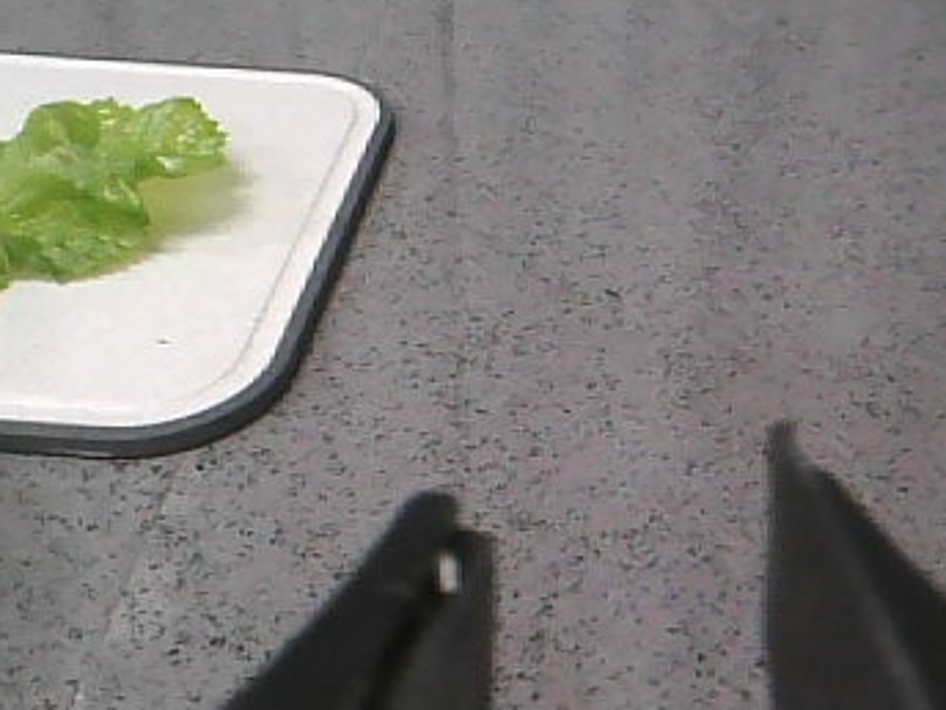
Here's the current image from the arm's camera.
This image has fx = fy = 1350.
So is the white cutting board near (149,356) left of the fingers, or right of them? Left.
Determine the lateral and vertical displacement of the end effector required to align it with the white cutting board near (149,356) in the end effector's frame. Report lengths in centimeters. 14.6 centimeters to the left and 12.1 centimeters down.
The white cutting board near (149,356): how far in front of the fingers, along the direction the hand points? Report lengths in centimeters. 28.6 centimeters.
